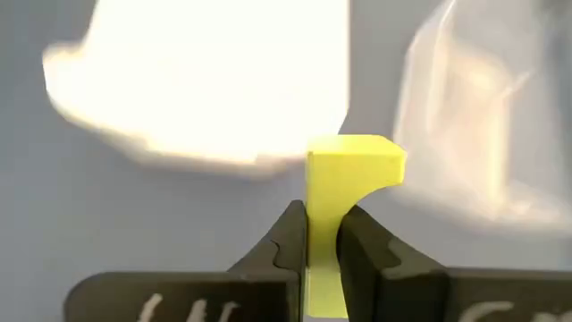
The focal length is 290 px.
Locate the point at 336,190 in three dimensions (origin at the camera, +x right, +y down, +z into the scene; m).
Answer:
(0.015, 0.008, 0.087)

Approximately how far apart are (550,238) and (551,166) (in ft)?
0.288

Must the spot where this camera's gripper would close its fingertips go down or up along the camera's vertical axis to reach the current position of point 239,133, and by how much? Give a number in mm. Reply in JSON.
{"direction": "up", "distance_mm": 41}

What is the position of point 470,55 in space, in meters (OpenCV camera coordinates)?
(0.212, -0.123, 0.330)

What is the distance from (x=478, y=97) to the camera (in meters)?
0.319

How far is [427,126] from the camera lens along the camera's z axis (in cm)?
28.8

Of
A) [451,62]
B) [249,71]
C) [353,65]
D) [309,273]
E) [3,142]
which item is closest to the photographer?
[309,273]

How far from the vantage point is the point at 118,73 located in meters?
0.211

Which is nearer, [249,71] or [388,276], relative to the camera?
[388,276]

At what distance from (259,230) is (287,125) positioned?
87 mm

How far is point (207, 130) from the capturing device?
21.7 cm

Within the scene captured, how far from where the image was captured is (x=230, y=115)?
0.227 metres

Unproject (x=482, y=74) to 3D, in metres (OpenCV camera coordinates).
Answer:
(0.224, -0.101, 0.328)

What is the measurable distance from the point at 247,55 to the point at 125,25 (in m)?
0.096

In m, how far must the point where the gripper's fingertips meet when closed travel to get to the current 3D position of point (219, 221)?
0.112

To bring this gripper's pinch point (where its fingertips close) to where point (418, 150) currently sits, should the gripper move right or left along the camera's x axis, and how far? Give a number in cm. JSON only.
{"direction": "right", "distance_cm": 11.5}

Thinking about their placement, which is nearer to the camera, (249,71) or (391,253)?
(391,253)

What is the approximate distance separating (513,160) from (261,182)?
0.276m

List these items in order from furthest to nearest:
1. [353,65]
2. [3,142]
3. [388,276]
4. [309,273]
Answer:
[353,65] → [3,142] → [309,273] → [388,276]

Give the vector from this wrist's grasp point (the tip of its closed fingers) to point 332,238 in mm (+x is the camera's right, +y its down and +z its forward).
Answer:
(3, 5, -19)

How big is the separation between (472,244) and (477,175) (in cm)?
7.1

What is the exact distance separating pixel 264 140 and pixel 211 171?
47mm

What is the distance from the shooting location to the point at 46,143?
7.28 inches

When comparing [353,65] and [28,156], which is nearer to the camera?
[28,156]

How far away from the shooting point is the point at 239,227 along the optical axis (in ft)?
0.674

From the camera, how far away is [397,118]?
0.280m

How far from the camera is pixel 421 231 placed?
25.0 centimetres
